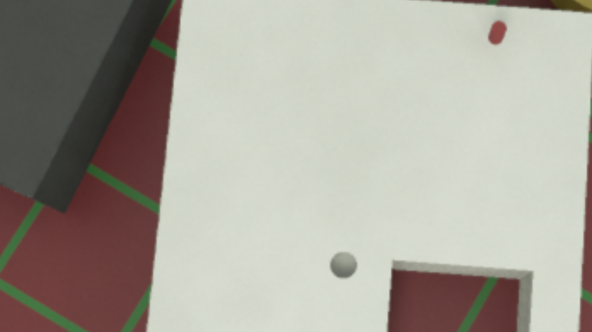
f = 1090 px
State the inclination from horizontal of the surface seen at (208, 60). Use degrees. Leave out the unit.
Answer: 0
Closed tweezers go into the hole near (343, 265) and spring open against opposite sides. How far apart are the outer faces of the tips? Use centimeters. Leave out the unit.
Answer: 0.9
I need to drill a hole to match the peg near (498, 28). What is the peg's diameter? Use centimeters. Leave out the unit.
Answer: 0.5
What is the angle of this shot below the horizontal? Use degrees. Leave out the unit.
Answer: 79
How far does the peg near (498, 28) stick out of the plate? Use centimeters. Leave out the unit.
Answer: 1.1
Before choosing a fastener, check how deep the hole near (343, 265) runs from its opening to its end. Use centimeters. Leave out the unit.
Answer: 0.8
